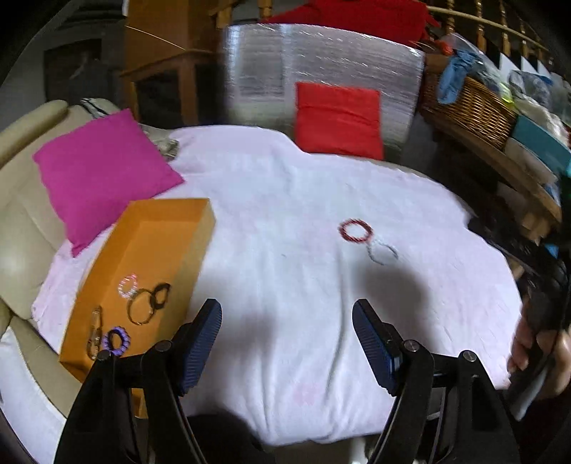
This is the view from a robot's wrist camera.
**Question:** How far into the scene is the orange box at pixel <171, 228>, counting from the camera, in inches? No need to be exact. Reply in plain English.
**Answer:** The camera sees the orange box at pixel <171, 228> at a depth of 16in.

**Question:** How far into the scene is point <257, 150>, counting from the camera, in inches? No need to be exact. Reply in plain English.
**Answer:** The camera sees point <257, 150> at a depth of 26in.

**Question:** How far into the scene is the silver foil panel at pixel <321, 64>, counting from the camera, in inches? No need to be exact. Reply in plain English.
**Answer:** The camera sees the silver foil panel at pixel <321, 64> at a depth of 30in.

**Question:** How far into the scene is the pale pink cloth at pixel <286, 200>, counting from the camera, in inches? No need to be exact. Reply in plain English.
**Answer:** The camera sees the pale pink cloth at pixel <286, 200> at a depth of 20in.

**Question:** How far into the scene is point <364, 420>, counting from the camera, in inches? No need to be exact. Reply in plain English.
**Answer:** The camera sees point <364, 420> at a depth of 8in.

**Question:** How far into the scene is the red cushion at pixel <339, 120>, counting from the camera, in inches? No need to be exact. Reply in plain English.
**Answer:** The camera sees the red cushion at pixel <339, 120> at a depth of 32in.

